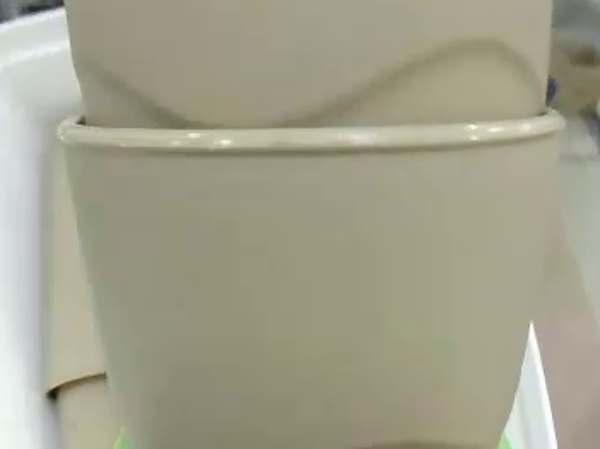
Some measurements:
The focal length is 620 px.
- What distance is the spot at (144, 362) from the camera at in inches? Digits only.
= 3.1
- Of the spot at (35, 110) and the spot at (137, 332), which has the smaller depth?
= spot at (137, 332)
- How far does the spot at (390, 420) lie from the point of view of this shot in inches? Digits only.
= 3.0
